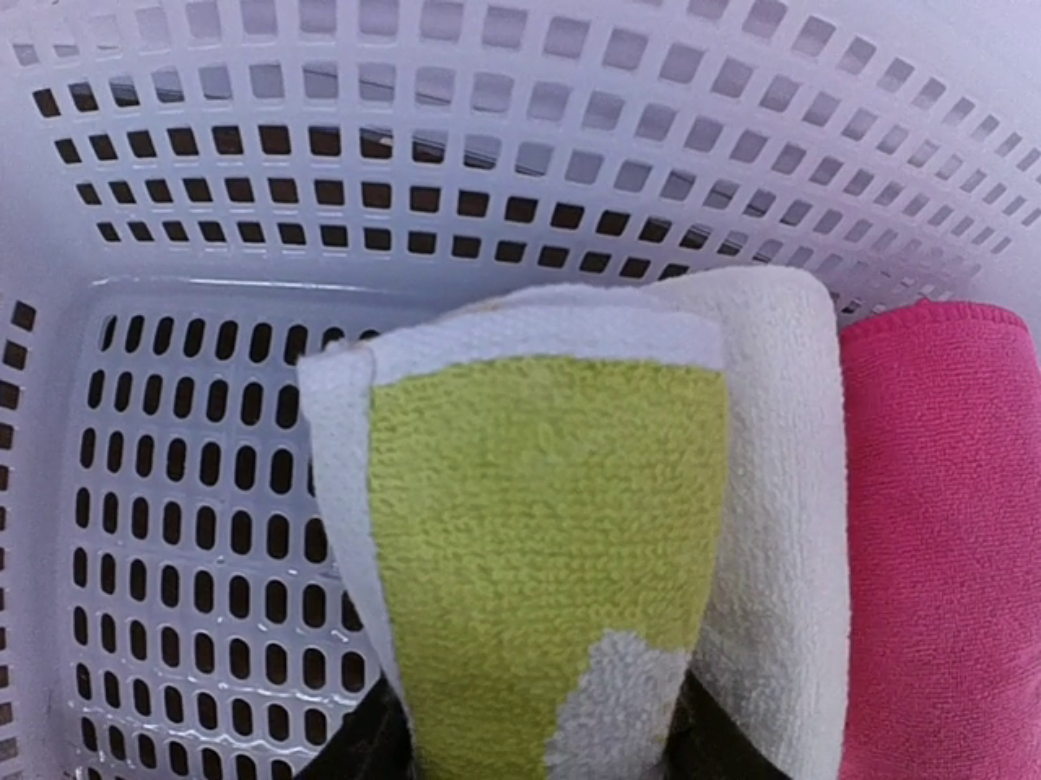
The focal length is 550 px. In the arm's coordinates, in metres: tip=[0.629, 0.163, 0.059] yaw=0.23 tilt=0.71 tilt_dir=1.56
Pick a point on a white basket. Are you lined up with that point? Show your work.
White basket: at (244, 182)
Spot straight below the gripper: (537, 681)
Gap right in the image ≈ -0.062 m
Gap up in the image ≈ 0.098 m
Image right, in the arm's axes = (cos(yaw), sin(yaw)) = (cos(0.23), sin(0.23)) = (0.974, 0.228)
Image up, in the arm's axes = (-sin(yaw), cos(yaw)) = (-0.228, 0.974)
Move = gap right * image right + gap up * image up = -0.062 * (0.974, 0.228) + 0.098 * (-0.228, 0.974) = (-0.083, 0.081) m
New position = tip + move = (0.629, 0.163) + (-0.083, 0.081) = (0.546, 0.244) m
Length of the move = sqrt((-0.083)^2 + 0.081^2) = 0.116 m
Lined up (within 0.02 m)? 0.116 >= 0.02, so no
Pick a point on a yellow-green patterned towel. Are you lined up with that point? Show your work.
Yellow-green patterned towel: at (522, 454)
Spot straight below the gripper: (537, 681)
Gap right in the image ≈ -0.009 m
Gap up in the image ≈ 0.037 m
Image right, in the arm's axes = (cos(yaw), sin(yaw)) = (cos(0.23), sin(0.23)) = (0.974, 0.228)
Image up, in the arm's axes = (-sin(yaw), cos(yaw)) = (-0.228, 0.974)
Move = gap right * image right + gap up * image up = -0.009 * (0.974, 0.228) + 0.037 * (-0.228, 0.974) = (-0.017, 0.034) m
New position = tip + move = (0.629, 0.163) + (-0.017, 0.034) = (0.612, 0.197) m
Length of the move = sqrt((-0.017)^2 + 0.034^2) = 0.038 m
Lined up (within 0.02 m)? 0.038 >= 0.02, so no
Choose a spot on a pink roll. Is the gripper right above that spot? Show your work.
Pink roll: at (940, 374)
Spot straight below the gripper: (537, 681)
Gap right in the image ≈ 0.088 m
Gap up in the image ≈ 0.055 m
Image right, in the arm's axes = (cos(yaw), sin(yaw)) = (cos(0.23), sin(0.23)) = (0.974, 0.228)
Image up, in the arm's axes = (-sin(yaw), cos(yaw)) = (-0.228, 0.974)
Move = gap right * image right + gap up * image up = 0.088 * (0.974, 0.228) + 0.055 * (-0.228, 0.974) = (0.073, 0.074) m
New position = tip + move = (0.629, 0.163) + (0.073, 0.074) = (0.702, 0.237) m
Length of the move = sqrt(0.073^2 + 0.074^2) = 0.104 m
Lined up (within 0.02 m)? 0.104 >= 0.02, so no
